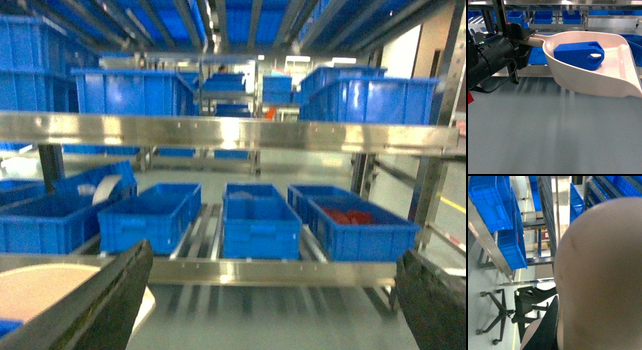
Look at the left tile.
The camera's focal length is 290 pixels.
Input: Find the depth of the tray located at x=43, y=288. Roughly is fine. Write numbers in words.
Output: thirty-three centimetres
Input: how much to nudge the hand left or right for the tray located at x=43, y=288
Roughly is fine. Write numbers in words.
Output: left twenty-three centimetres
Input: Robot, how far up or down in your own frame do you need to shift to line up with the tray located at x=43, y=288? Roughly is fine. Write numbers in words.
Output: down twenty centimetres
